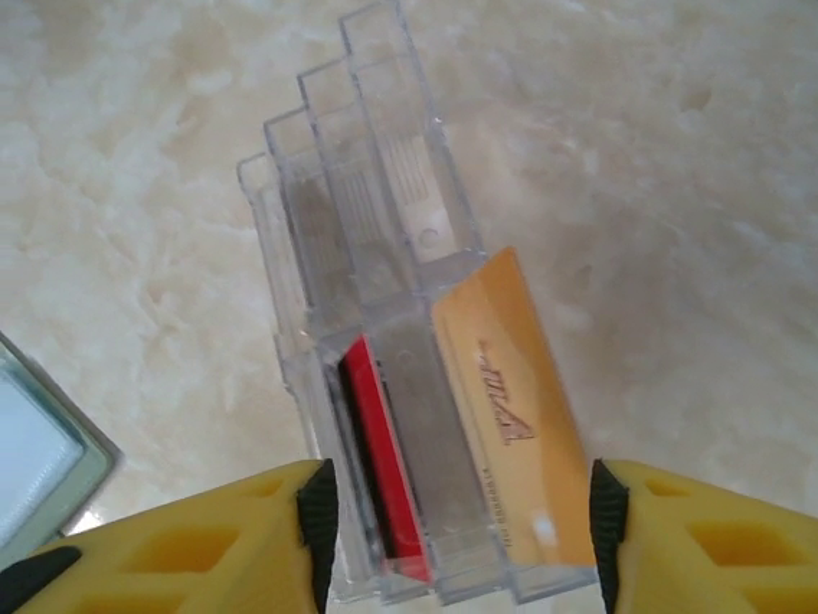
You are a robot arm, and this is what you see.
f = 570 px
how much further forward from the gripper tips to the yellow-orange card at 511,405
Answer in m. 0.065 meters
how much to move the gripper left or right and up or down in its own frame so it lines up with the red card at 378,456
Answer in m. Left 0.029 meters and down 0.070 meters
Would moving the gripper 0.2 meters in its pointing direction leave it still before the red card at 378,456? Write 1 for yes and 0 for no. 0
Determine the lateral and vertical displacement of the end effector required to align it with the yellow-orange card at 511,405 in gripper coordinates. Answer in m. Right 0.015 meters and down 0.035 meters
